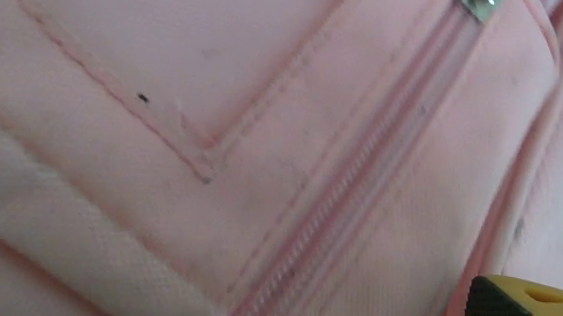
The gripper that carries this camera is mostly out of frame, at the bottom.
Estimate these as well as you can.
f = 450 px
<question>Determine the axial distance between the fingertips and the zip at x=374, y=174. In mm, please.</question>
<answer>11mm forward.</answer>
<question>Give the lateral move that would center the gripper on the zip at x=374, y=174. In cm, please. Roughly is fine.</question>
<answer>Maybe 2cm right.</answer>
